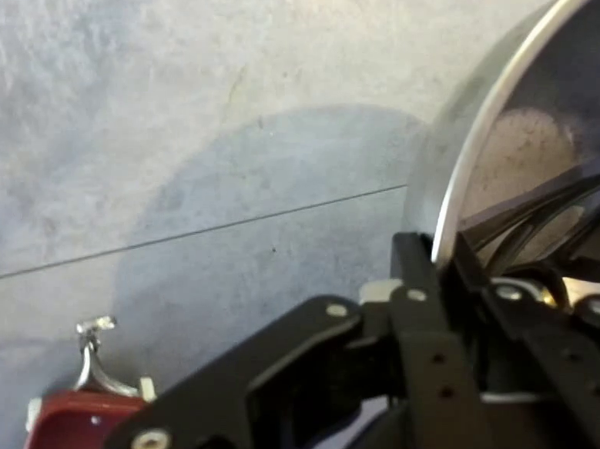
How far from the camera would you say pixel [582, 42] is (centimeters)?
Around 20.5cm.

Say the depth of pixel [265, 48]. Measure in centimeters.
Around 26.3cm.

Depth reading at pixel [417, 394] (centimeters)?
Around 8.8cm.

Which one is closer up, pixel [495, 198] or pixel [506, 385]?
Pixel [506, 385].

Can you tell how far pixel [174, 71] is from the camera (centimeters)?
Around 25.0cm.

